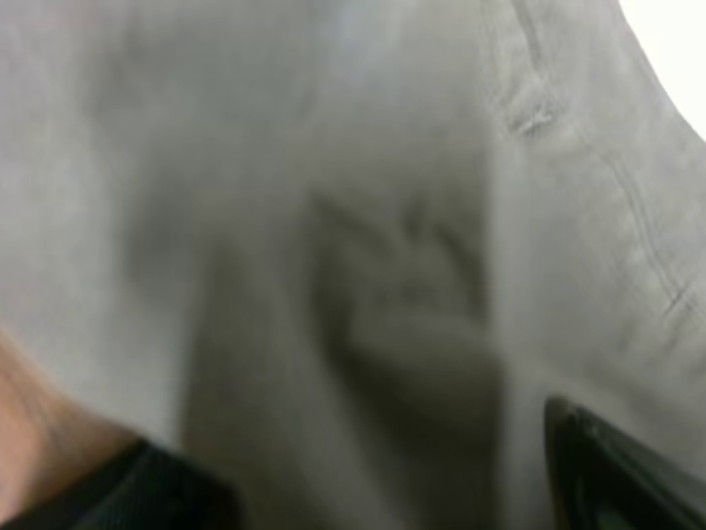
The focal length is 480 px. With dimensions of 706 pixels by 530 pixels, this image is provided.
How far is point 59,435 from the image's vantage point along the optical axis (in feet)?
0.309

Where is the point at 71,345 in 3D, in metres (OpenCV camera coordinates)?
(-0.052, 0.015, 0.091)

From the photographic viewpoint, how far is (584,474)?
0.278 ft

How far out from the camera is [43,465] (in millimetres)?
93

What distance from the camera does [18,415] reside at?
9.2 cm

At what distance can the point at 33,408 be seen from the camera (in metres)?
0.093

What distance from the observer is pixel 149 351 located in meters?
0.094

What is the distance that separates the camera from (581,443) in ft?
0.283

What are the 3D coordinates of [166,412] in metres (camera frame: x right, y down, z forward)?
(-0.036, 0.028, 0.094)

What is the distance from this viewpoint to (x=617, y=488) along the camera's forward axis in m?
0.073

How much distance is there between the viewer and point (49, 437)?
94 mm
